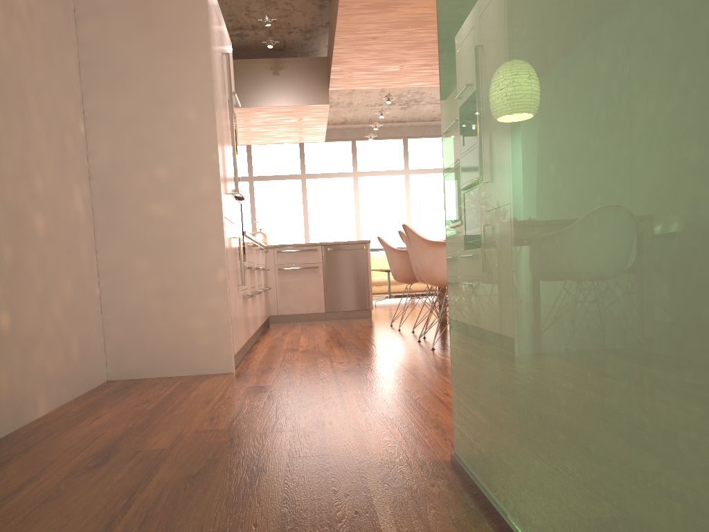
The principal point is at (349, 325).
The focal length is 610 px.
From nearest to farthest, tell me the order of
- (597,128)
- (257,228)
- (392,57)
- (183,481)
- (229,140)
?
(597,128) < (183,481) < (229,140) < (392,57) < (257,228)

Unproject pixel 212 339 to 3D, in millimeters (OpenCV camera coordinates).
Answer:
(-796, 79, 3529)

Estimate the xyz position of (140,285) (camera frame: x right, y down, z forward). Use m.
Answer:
(-1.19, -0.23, 3.48)

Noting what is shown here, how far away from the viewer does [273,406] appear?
2572 millimetres

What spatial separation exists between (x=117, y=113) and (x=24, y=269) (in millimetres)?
1256

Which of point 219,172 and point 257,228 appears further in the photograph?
point 257,228

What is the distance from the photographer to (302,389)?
2.92 m

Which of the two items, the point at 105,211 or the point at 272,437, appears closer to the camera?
the point at 272,437

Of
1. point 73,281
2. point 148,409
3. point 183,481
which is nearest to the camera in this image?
point 183,481

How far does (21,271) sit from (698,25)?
2.58 metres

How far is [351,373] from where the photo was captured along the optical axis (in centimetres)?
330

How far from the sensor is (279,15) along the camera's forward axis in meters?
6.74

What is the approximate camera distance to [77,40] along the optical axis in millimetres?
3344

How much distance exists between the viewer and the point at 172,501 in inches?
60.5

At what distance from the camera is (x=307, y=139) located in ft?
31.1

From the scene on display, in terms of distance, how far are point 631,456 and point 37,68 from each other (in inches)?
120

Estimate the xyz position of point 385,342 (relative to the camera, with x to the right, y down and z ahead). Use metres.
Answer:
(0.27, 0.13, 4.64)

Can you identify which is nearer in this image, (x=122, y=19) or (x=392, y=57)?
(x=122, y=19)

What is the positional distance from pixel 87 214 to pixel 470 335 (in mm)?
2623

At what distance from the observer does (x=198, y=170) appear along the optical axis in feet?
11.3

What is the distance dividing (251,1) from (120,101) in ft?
12.0

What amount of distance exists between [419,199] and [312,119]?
14.2 feet

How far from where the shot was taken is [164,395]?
2972 millimetres
